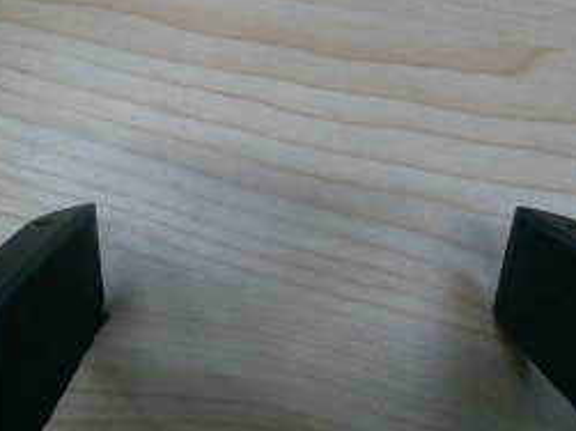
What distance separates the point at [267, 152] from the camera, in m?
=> 0.119 m
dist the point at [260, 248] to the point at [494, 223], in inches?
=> 2.0 in
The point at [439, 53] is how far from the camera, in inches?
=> 5.4 in
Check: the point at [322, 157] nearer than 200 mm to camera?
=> yes
